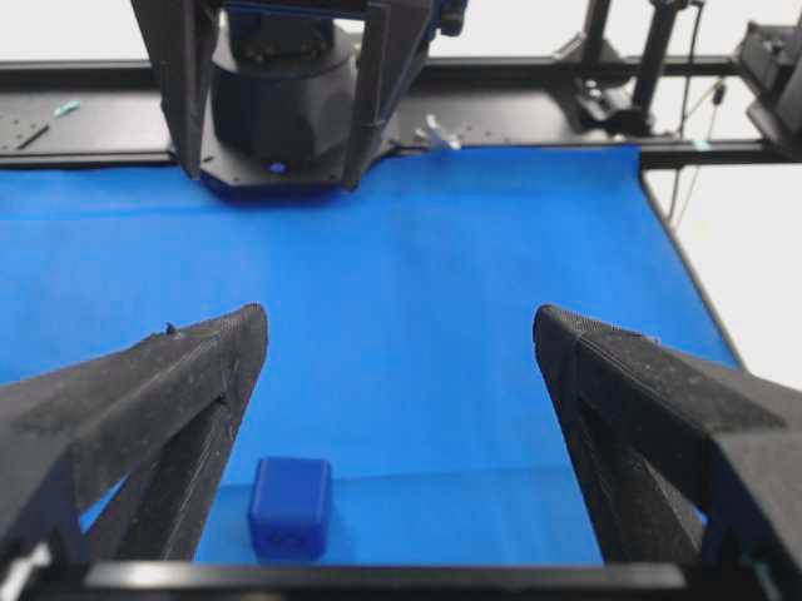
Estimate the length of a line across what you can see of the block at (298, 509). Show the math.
Actual size ~ 4.4 cm
Edges: (248, 508), (331, 511)
Apparent size = sqrt((331 - 248)**2 + (511 - 508)**2) = 83 px
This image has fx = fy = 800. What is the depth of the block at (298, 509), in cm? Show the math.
Depth = focal length * actual size / apparent size = 800 * 4.4 / 83 = 42.4 cm
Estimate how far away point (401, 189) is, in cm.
69.1
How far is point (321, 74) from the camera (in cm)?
64.6
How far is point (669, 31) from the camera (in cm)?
77.4
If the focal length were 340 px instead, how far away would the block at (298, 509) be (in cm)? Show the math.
Depth = focal length * actual size / apparent size = 340 * 4.4 / 83 = 18.0 cm
